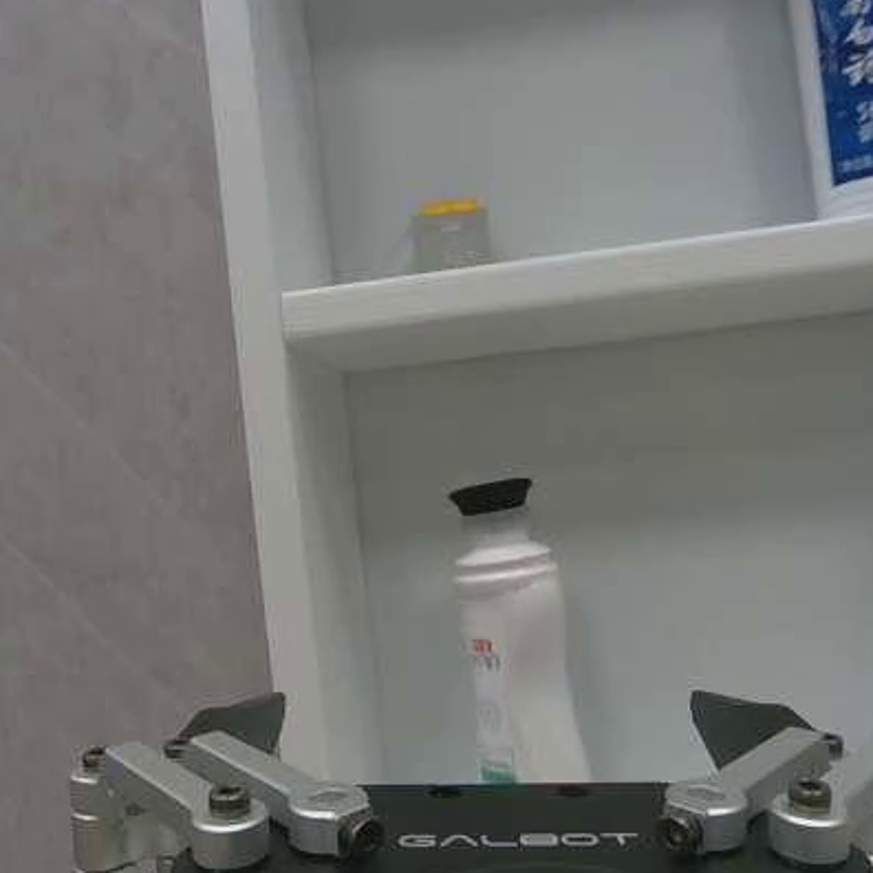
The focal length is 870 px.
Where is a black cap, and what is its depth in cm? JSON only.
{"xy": [492, 497], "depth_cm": 33.3}
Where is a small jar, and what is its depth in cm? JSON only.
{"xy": [450, 236], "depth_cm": 37.3}
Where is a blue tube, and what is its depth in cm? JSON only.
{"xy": [865, 78], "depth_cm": 33.8}
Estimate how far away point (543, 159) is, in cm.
39.9
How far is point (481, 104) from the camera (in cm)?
40.2
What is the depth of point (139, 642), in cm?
40.9
